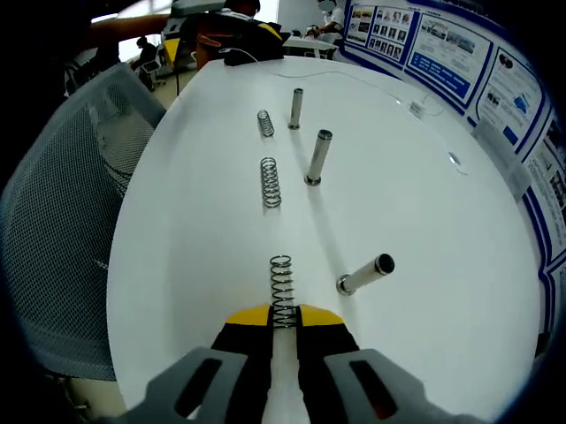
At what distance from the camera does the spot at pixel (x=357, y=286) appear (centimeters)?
~11.1cm

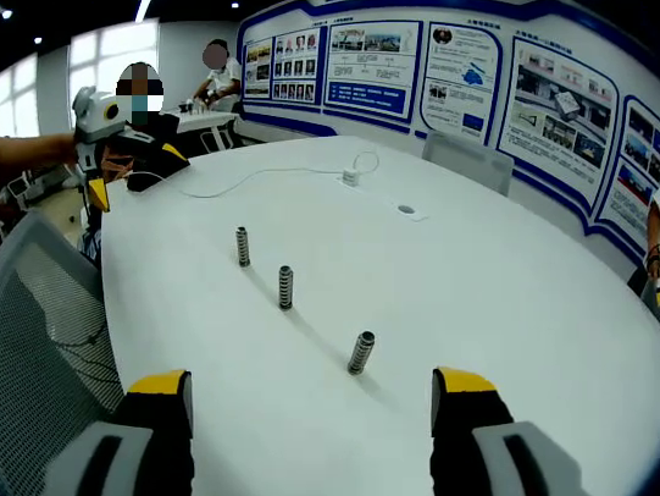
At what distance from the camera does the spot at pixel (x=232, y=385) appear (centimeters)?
~20.6cm

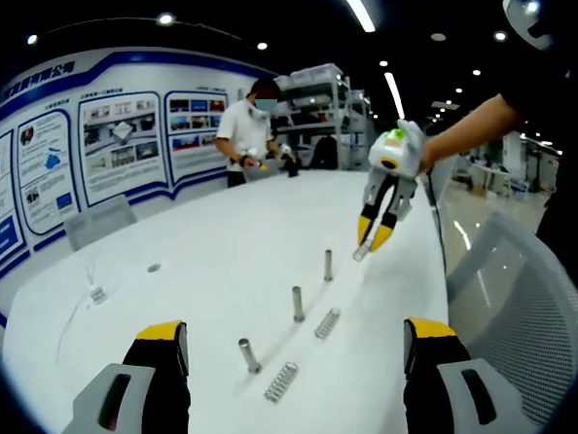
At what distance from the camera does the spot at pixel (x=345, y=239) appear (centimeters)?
~50.0cm

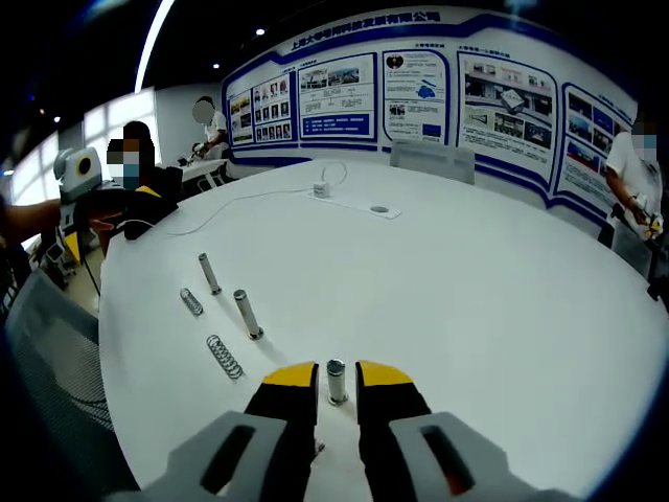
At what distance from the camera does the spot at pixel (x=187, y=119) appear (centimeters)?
~296.0cm

